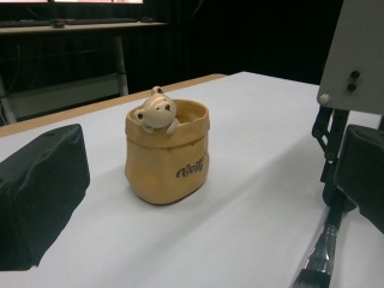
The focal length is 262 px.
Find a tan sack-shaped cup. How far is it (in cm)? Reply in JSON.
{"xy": [168, 151], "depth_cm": 22.0}
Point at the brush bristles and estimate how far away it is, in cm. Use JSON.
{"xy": [313, 271], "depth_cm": 17.3}
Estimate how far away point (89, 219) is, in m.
0.23
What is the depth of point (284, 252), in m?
0.20
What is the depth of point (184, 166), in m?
0.23
